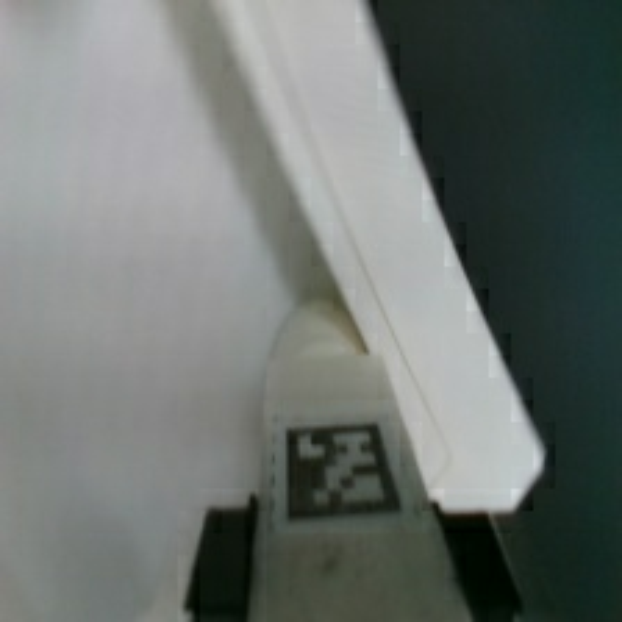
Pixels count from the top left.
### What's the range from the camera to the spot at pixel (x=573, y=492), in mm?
159

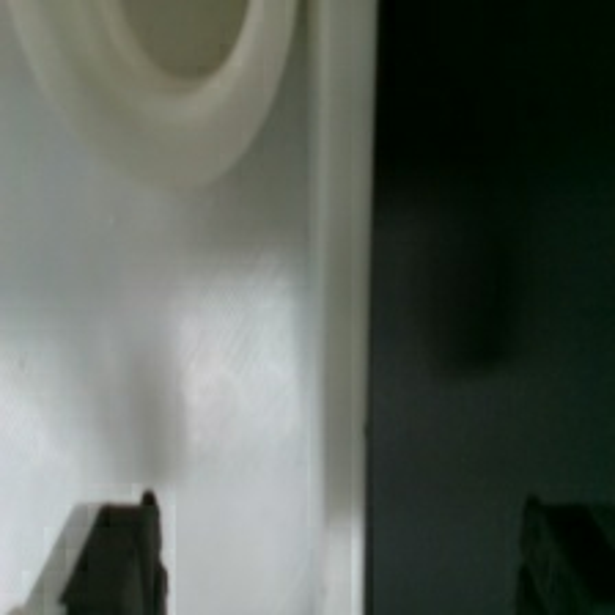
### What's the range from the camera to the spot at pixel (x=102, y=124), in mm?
79

